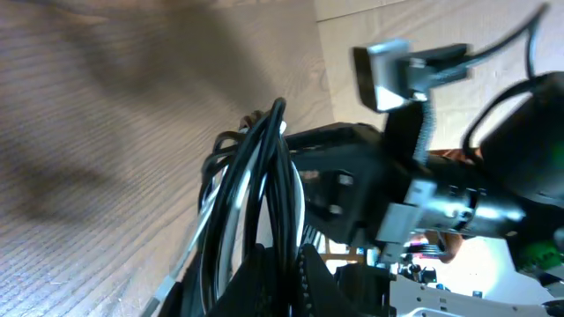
the spot at pixel (318, 82) camera depth: 75 cm.
sensor-to-spot at pixel (542, 207) distance: 19 cm.
more distant of the spot at pixel (316, 287) / the spot at pixel (194, 155): The spot at pixel (194, 155).
the spot at pixel (549, 35) distance from lens: 63 cm.
the spot at pixel (530, 109) → the spot at pixel (165, 111) length: 28 cm.
the spot at pixel (530, 109) camera range: 17 cm.
the spot at pixel (165, 111) distance from lens: 27 cm.
